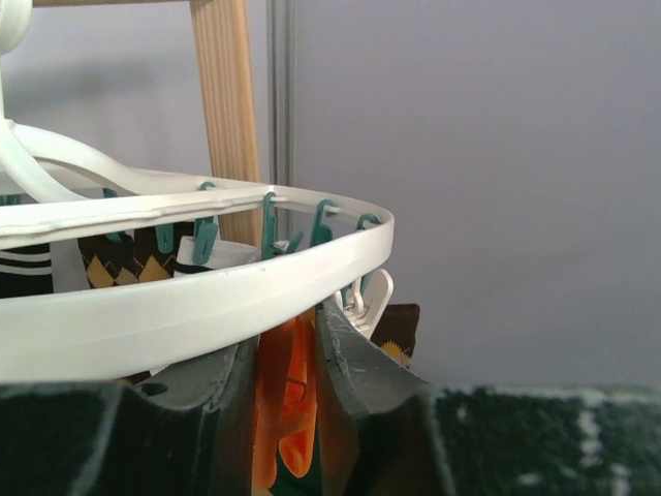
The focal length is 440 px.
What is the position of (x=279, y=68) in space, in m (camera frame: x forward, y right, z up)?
(0.669, -0.078, 0.272)

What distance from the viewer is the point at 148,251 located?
11.24 inches

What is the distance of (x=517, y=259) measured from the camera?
542 mm

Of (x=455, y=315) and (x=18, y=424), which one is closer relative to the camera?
(x=18, y=424)

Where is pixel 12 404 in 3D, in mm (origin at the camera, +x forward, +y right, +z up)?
(31, -24, -12)

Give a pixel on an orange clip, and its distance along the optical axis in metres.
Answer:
[283,409], 0.134 metres

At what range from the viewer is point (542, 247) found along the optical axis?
0.518 m

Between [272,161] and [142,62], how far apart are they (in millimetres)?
268

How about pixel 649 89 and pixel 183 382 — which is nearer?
pixel 183 382

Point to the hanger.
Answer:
(111,319)

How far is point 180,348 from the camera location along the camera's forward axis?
0.097 meters

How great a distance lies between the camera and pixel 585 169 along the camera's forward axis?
1.529ft

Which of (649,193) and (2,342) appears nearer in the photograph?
(2,342)

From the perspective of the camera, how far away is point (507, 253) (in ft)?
1.800

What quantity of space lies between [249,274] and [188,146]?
572 millimetres

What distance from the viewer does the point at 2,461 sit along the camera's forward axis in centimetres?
2.9

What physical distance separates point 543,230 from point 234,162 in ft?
1.141

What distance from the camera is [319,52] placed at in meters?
0.637

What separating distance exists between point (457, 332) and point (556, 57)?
35.8 centimetres
